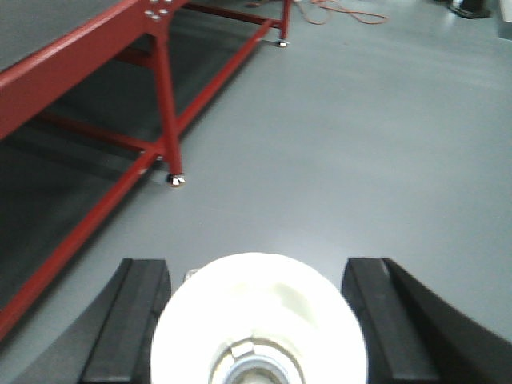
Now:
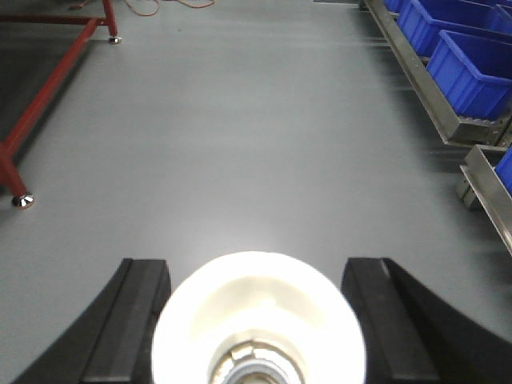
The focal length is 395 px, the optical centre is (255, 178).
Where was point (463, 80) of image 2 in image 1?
out of view
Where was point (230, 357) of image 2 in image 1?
moved
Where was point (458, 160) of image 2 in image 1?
out of view
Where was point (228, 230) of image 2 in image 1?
[279, 238]
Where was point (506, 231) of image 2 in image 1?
out of view
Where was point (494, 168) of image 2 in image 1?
out of view
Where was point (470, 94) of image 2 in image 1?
out of view
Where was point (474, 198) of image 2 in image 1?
out of view
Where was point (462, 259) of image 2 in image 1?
out of view
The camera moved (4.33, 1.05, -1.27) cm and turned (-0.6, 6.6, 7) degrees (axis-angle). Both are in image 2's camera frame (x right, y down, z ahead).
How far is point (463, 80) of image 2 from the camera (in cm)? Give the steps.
Same point in image 1: out of view, so can't triangulate
Depth by eye ≈ 151.7 cm
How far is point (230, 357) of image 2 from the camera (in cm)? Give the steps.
Same point in image 1: it moved, so can't triangulate
Depth by eye ≈ 11.4 cm
